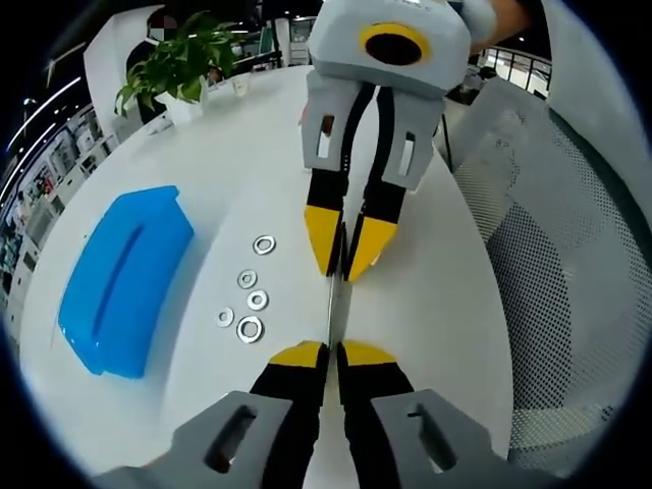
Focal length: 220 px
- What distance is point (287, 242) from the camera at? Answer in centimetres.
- I'd estimate 17.3 cm.
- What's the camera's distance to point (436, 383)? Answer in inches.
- Point (436, 383) sits about 4.1 in away.
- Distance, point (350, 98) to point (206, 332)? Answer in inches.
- Straight line: 7.0 in.
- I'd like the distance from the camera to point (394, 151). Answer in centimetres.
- Looks like 10.9 cm.
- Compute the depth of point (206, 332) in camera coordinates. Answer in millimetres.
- 126 mm.
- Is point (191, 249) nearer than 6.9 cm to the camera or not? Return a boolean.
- false
